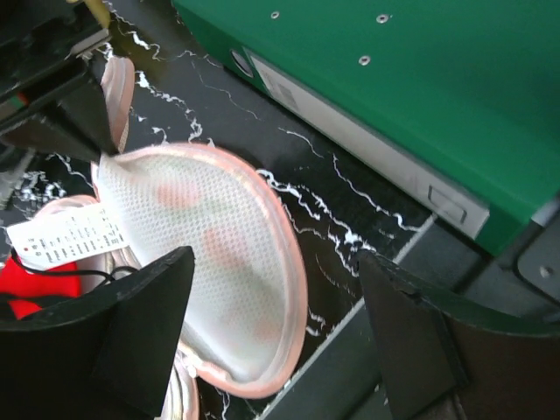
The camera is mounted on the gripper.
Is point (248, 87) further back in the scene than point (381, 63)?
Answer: Yes
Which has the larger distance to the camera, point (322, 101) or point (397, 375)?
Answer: Point (322, 101)
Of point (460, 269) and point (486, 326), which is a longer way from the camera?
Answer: Point (460, 269)
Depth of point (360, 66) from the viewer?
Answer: 0.197 meters
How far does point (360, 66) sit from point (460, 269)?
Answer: 0.139 meters
